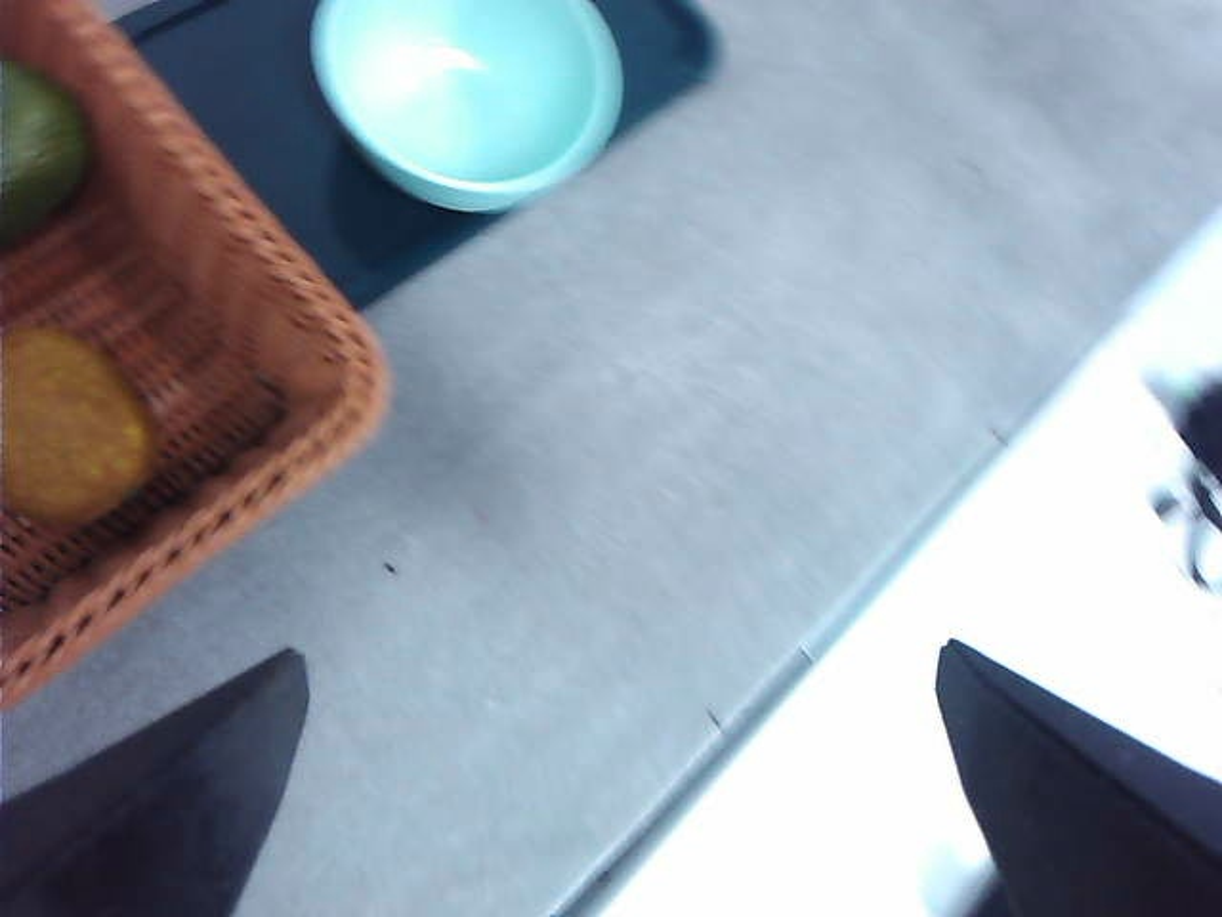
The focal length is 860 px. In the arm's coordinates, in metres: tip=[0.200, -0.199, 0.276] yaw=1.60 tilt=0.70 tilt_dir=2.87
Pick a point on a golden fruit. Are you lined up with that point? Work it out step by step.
Golden fruit: pixel (69, 425)
Spot straight below the gripper: (483, 712)
Error right in the image ≈ -0.147 m
Error up in the image ≈ 0.092 m
Image right, in the arm's axes = (cos(yaw), sin(yaw)) = (cos(1.60), sin(1.60)) = (-0.029, 1.000)
Image up, in the arm's axes = (-sin(yaw), cos(yaw)) = (-1.000, -0.029)
Move = error right · image right + error up · image up = -0.147 · (-0.029, 1.000) + 0.092 · (-1.000, -0.029) = (-0.088, -0.150) m
New position = tip + move = (0.200, -0.199) + (-0.088, -0.150) = (0.112, -0.349) m
Length of the move = √((-0.088)² + (-0.150)²) = 0.174 m
Lined up (within 0.02 m)? 0.174 ≥ 0.02, so no
